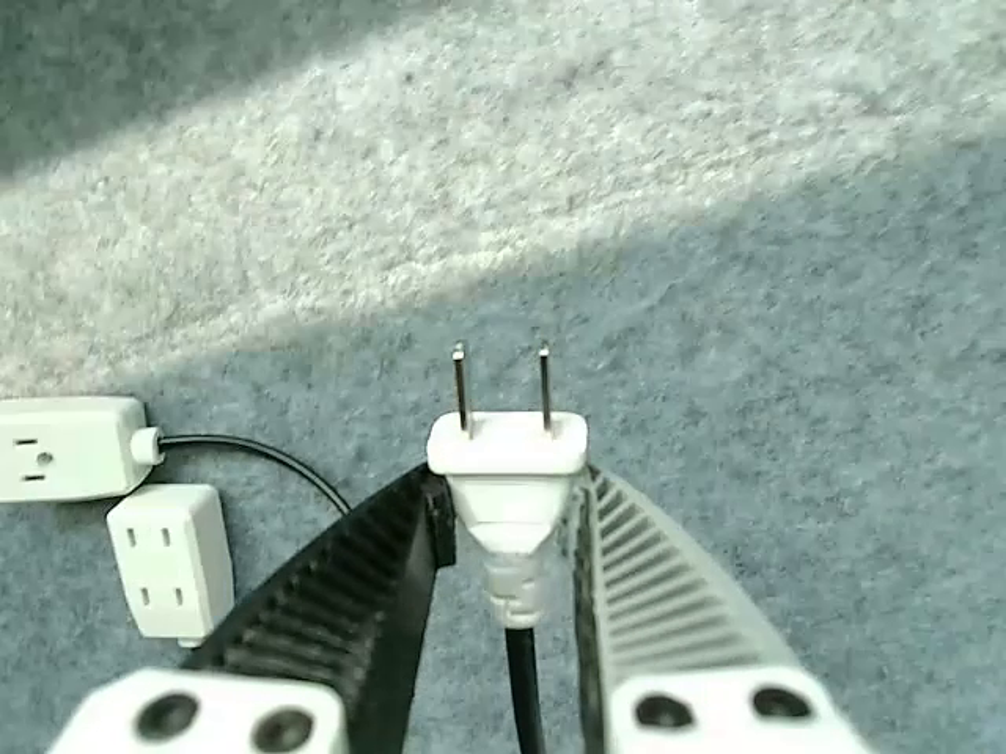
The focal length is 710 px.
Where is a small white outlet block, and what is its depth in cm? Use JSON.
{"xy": [159, 556], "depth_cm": 23.5}
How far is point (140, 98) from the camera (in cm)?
20.8
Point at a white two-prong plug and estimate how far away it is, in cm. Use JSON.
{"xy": [506, 462], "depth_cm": 12.1}
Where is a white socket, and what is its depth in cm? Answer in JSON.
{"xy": [63, 448], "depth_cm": 22.4}
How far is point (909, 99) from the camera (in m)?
0.190
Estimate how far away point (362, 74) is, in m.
0.200
